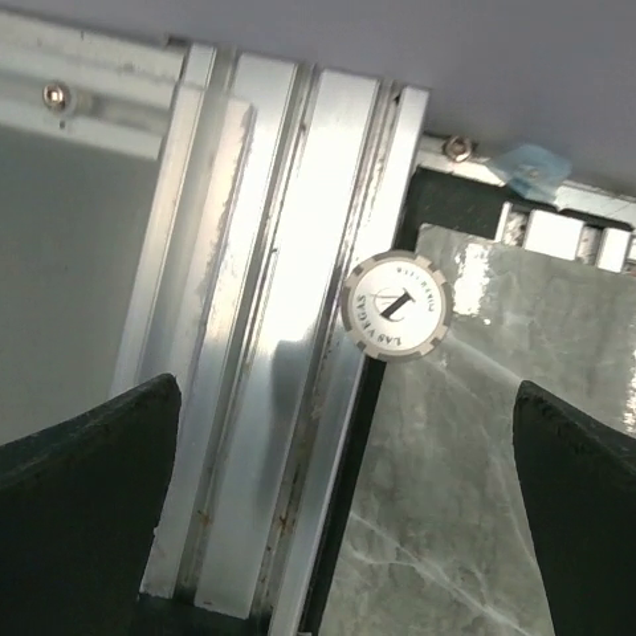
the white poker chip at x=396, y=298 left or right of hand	Right
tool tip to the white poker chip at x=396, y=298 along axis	2.2 inches
